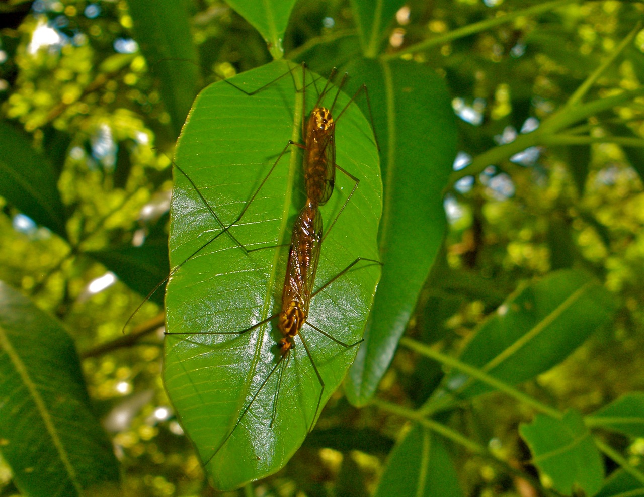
> Does the dark shaded leaf at column 565, row 453 or the mating crane fly pair sit farther from the camera?
Between the dark shaded leaf at column 565, row 453 and the mating crane fly pair, the more distant from the lens is the dark shaded leaf.
> What does the mating crane fly pair measure lengthwise?
The true length of the mating crane fly pair, not its pixel size, is 5.5 cm.
> For a two-finger grasp, how wide is the mating crane fly pair?
The mating crane fly pair has a width of 2.4 cm.
> The dark shaded leaf at column 565, row 453 and the mating crane fly pair at column 295, row 261: distance?
The real-world distance between the dark shaded leaf at column 565, row 453 and the mating crane fly pair at column 295, row 261 is approximately 5.9 cm.
